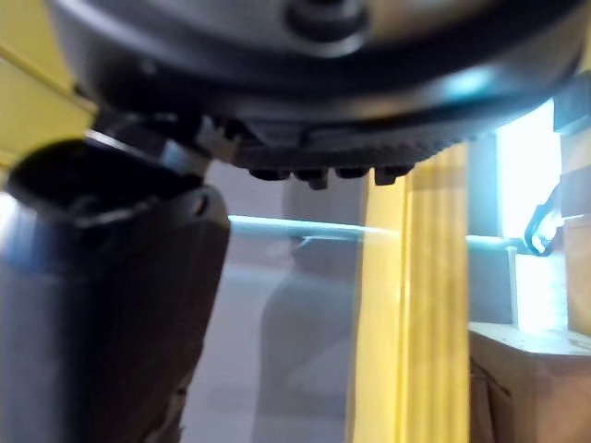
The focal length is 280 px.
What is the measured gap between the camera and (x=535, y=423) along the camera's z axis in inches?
14.29

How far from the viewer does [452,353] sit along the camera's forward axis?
191 mm

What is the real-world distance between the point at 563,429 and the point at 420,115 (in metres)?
0.540

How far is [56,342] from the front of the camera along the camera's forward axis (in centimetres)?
4.3

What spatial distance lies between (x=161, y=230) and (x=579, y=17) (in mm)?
79

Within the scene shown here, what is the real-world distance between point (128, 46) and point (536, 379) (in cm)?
53.3

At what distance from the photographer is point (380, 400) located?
223 millimetres

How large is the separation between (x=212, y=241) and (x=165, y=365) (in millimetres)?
31

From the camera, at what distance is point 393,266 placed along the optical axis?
216mm

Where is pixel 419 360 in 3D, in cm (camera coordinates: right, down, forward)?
(8.2, 9.3, 19.2)

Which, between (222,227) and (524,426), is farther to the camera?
(524,426)

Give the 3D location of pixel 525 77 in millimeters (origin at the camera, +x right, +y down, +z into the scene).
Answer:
(38, -25, 46)

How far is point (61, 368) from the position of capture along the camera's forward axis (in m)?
0.044

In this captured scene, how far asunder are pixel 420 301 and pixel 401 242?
0.043 meters

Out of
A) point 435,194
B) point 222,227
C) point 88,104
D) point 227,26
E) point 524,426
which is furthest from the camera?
point 524,426

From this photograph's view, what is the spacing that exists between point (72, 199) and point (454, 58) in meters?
0.063

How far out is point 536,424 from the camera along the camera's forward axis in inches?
14.27

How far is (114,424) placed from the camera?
5.6cm

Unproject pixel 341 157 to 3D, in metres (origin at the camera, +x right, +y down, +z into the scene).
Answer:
(0.010, -0.017, 0.070)

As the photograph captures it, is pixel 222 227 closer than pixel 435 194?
Yes

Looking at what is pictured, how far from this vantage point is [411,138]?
5.9cm

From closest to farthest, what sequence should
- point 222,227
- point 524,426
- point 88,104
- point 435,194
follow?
point 222,227, point 435,194, point 88,104, point 524,426

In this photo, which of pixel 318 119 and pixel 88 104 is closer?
pixel 318 119
